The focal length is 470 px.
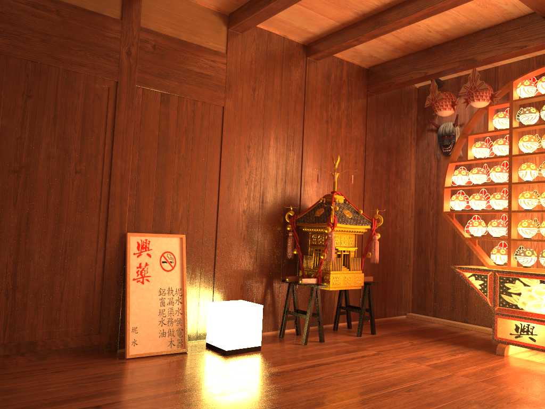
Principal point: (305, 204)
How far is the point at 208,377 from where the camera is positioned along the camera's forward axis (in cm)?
265

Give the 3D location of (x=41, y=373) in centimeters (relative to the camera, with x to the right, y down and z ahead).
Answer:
(-145, 93, 260)

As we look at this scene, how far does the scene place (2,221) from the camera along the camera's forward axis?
8.90 ft

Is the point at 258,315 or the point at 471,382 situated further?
the point at 258,315

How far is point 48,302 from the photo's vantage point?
9.36ft

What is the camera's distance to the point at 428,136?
5.10m

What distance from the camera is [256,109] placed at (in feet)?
12.7

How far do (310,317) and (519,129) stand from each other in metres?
2.20

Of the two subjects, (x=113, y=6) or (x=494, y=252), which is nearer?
(x=113, y=6)

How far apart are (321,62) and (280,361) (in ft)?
8.78

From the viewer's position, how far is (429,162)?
5.07m

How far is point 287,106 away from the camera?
160 inches

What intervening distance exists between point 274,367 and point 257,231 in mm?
1228

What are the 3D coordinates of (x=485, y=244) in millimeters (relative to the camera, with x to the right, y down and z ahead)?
(1720, 385, 4503)

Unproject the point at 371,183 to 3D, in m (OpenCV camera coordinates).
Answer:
(0.66, -0.21, 4.71)

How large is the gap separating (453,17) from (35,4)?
2.88 metres

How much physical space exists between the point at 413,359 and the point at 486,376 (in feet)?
1.68

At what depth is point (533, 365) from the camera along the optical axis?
10.6 feet

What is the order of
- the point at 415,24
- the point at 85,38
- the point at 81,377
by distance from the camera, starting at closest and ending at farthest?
1. the point at 81,377
2. the point at 85,38
3. the point at 415,24

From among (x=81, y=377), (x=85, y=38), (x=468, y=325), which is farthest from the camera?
(x=468, y=325)

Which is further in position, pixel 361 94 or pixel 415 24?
pixel 361 94

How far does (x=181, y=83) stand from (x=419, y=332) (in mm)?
2911

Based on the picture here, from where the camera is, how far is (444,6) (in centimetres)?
319
